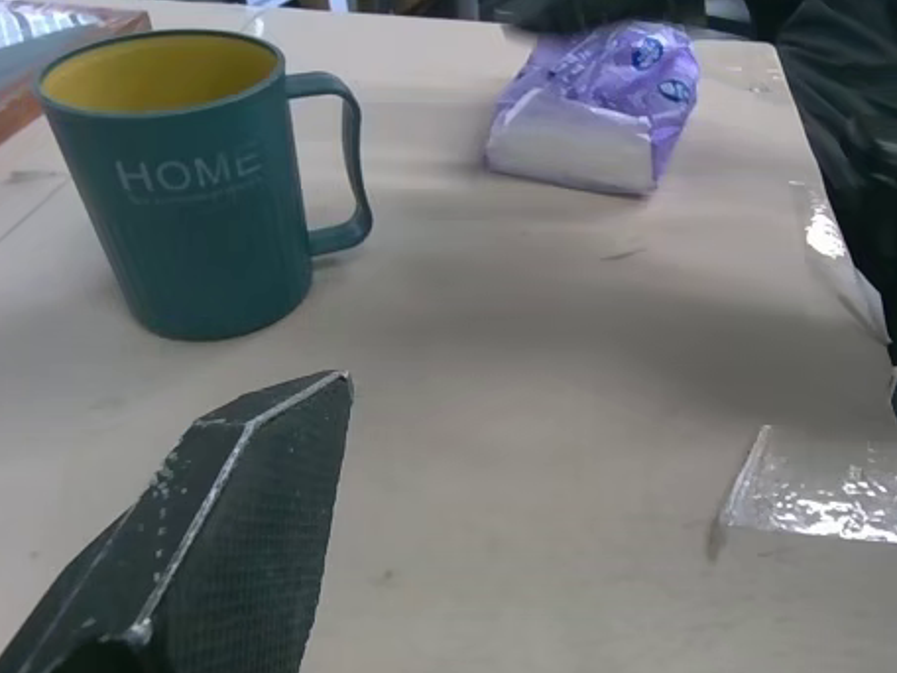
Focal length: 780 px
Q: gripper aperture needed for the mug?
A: 10.3 centimetres
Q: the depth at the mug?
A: 23.6 centimetres
